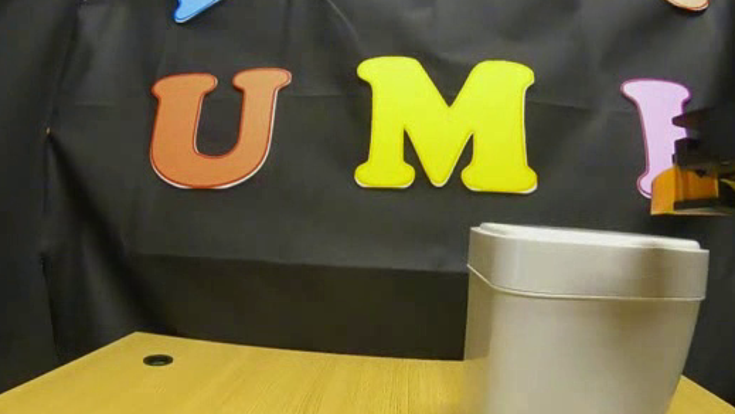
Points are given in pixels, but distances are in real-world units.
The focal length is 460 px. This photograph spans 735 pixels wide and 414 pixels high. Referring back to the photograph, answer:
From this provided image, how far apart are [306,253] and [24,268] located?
606 millimetres

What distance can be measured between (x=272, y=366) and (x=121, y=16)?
0.939 m

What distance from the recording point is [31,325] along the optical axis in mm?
731

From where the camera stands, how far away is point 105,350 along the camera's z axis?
64.6cm

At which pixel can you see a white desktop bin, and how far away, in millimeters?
(577,360), 285 millimeters

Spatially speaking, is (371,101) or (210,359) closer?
(210,359)

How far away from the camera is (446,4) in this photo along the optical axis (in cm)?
86.5

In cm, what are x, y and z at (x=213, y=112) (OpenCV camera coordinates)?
(-29.5, -21.8, 83.5)

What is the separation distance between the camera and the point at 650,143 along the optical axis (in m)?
0.799

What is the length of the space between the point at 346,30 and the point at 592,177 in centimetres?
58.3

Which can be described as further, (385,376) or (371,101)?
(371,101)

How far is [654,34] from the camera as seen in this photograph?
83.1 centimetres

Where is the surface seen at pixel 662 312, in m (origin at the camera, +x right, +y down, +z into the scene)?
(0.219, 0.077, 0.275)

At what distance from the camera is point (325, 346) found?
772mm

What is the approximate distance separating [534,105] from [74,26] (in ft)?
3.489

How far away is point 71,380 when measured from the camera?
0.503m

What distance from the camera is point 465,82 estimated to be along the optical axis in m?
0.844
